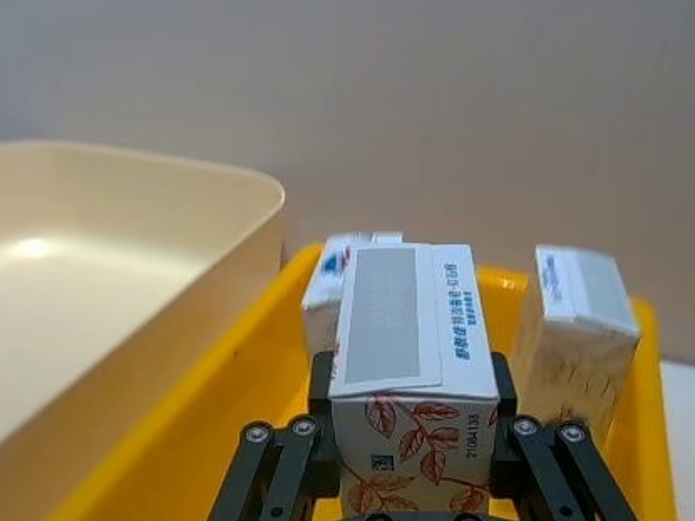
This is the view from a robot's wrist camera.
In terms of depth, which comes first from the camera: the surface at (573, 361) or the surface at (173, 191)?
The surface at (573, 361)
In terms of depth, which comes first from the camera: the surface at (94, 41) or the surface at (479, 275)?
The surface at (479, 275)
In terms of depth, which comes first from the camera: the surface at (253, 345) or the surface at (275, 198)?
The surface at (253, 345)
